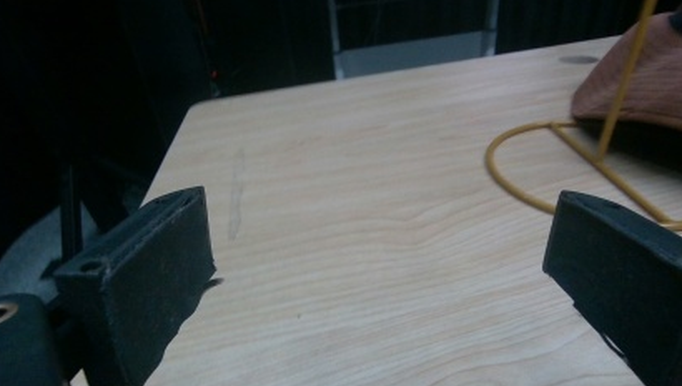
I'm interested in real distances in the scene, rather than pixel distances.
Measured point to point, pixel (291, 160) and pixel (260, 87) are 159.1 cm apart.
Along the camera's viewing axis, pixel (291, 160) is 34.2 cm out.
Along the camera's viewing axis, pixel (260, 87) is 181.0 cm out.
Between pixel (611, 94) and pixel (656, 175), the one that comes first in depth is pixel (656, 175).
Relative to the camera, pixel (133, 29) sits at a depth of 128.7 cm.
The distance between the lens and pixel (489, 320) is 17.4 cm.
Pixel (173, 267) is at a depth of 7.8 cm.
